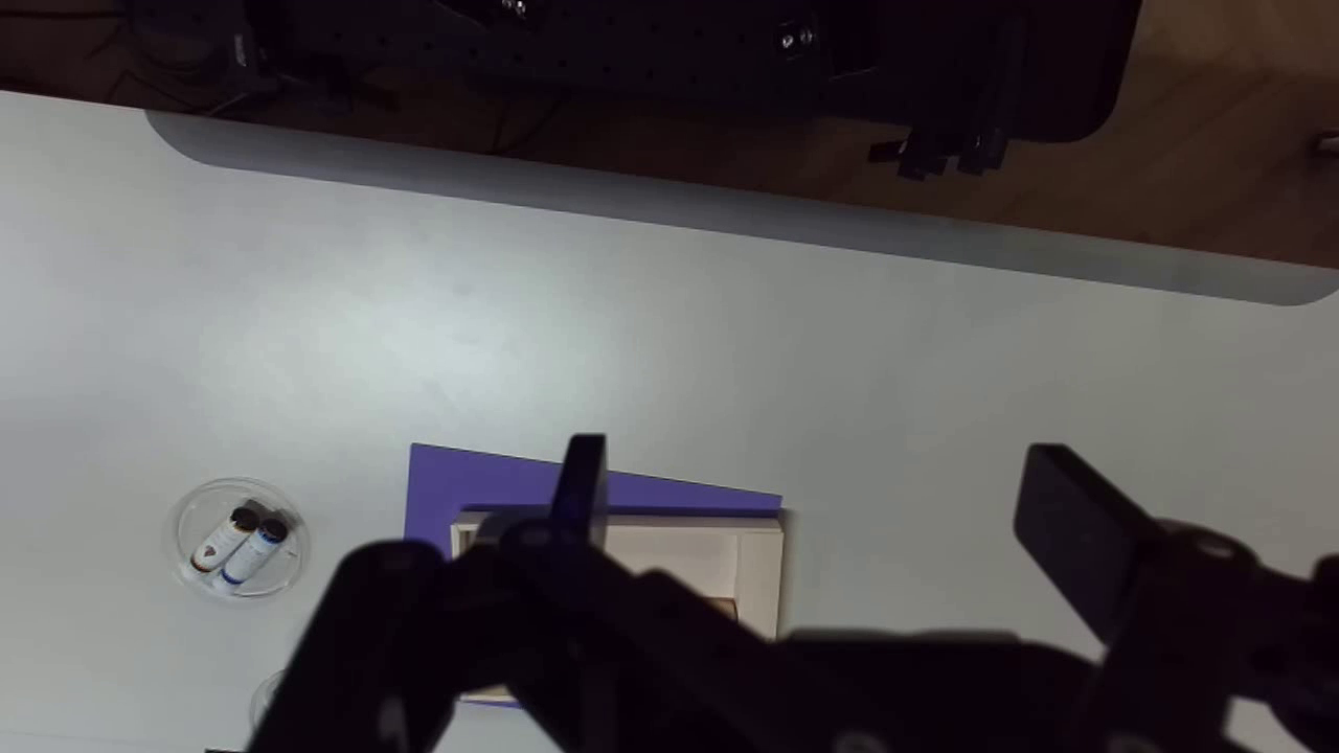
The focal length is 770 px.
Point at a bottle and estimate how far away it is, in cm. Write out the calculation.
Pixel: (234, 529)
Edges: (196, 569), (252, 511)
Apparent size = √((252 - 196)² + (569 - 511)²) = 81 px
Actual size ≈ 6.9 cm
Depth = focal length × actual size / apparent size = 770 × 6.9 / 81 = 65.6 cm
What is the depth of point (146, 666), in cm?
72.0
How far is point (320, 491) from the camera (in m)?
0.673
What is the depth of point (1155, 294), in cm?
64.2
